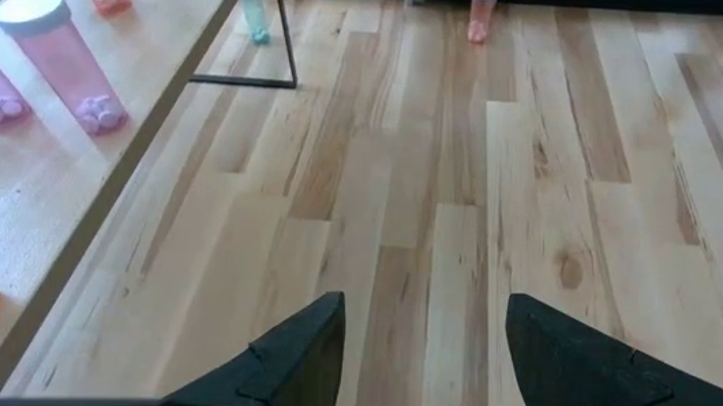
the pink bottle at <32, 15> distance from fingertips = 0.207 m
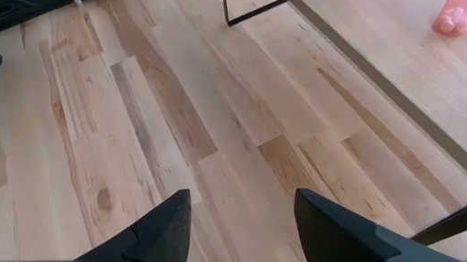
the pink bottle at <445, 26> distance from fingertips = 0.230 m
